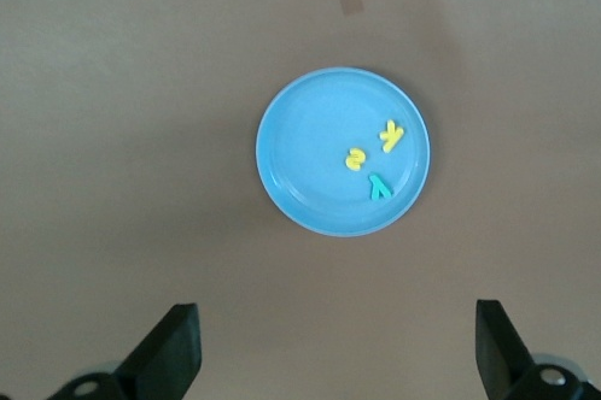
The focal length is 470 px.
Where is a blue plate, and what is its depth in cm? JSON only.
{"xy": [334, 111], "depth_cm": 54.2}
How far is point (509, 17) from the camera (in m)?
0.523
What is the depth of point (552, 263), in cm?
58.5
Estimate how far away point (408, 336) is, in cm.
60.9
